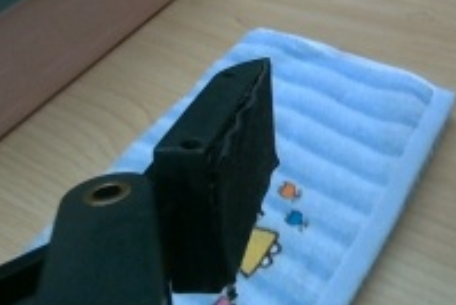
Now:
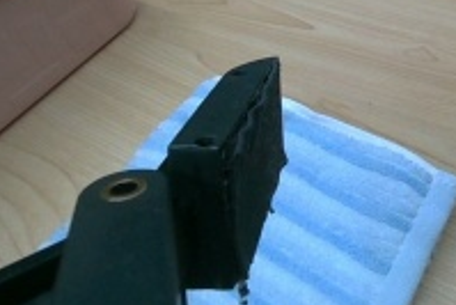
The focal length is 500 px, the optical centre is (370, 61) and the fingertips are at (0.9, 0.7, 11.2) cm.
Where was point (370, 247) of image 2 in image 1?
[387, 140]
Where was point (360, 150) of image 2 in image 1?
[377, 76]
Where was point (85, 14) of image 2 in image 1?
out of view
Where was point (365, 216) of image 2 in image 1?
[383, 120]
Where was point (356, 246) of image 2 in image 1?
[376, 141]
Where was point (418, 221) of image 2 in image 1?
[423, 121]
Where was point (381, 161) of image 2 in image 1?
[394, 81]
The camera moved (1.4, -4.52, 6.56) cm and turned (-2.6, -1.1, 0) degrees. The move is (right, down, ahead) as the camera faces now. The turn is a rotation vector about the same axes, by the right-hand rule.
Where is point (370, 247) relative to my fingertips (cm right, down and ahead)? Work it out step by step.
In image 1: (387, 140)
Lens distortion: small
With the camera's turn undone = (387, 140) rotated by (2.6, 1.1, 0) degrees = (396, 117)
Shift in y = 117 - 247 = -130 px
Pixels from centre = 117 - 61 = 56 px
Depth = (focal length * move down - pixels from centre * move ahead) / shift = (500 * (-4.52) - 56 * 6.56) / (-130) = (-2260 - 367.36) / (-130) = -2627.36 / (-130) = 20.2 cm
Right of the camera = (x - centre x) * depth / focal length = (370 - 370) * 20.2 / 500 = 0.0 cm
Down from the camera = (y - centre y) * depth / focal length = (247 - 61) * 20.2 / 500 = 7.5 cm
Offset = (right, down, depth) - fingertips = (0.0, 7.5, 20.2) - (0.9, 0.7, 11.2) = (-0.9, 6.8, 9.0) cm
Between the fingers? no
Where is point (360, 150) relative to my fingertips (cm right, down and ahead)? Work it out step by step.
In image 1: (377, 76)
Lens distortion: small
With the camera's turn undone = (377, 76) rotated by (2.6, 1.1, 0) degrees = (387, 53)
Shift in y = 53 - 150 = -97 px
Pixels from centre = 53 - 61 = -8 px
Depth = (focal length * move down - pixels from centre * move ahead) / shift = (500 * (-4.52) - (-8) * 6.56) / (-97) = (-2260 - (-52.48)) / (-97) = -2207.52 / (-97) = 22.8 cm
Right of the camera = (x - centre x) * depth / focal length = (360 - 370) * 22.8 / 500 = -0.5 cm
Down from the camera = (y - centre y) * depth / focal length = (150 - 61) * 22.8 / 500 = 4.1 cm
Offset = (right, down, depth) - fingertips = (-0.5, 4.1, 22.8) - (0.9, 0.7, 11.2) = (-1.4, 3.4, 11.6) cm
Between the fingers? no
